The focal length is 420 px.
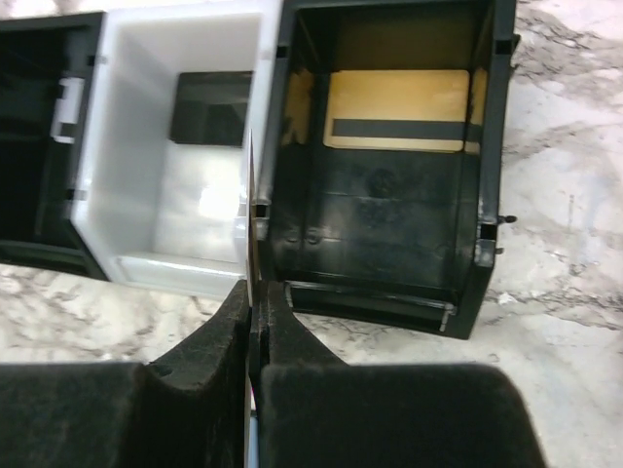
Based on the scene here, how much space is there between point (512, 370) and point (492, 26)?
194 mm

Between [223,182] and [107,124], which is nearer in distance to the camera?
[107,124]

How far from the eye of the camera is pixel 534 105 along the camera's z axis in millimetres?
277

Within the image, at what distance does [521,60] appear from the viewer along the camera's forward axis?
0.282m

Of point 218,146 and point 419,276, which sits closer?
point 419,276

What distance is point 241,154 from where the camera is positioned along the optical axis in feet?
1.033

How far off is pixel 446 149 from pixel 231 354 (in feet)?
0.771

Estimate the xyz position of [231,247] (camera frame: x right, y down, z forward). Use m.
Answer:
(-0.060, 0.010, 0.310)

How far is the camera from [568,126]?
27.2 cm

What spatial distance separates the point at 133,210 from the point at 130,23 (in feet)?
0.403

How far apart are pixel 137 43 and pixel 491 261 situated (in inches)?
10.01

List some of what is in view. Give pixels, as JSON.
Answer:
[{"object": "thin card", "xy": [253, 195]}]

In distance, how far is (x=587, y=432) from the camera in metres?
0.253

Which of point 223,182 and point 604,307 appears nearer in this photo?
point 604,307

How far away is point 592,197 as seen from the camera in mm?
265

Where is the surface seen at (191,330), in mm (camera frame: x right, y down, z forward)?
(-92, 73, 313)

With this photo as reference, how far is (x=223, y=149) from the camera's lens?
31.8 cm

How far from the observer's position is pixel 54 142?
1.165ft
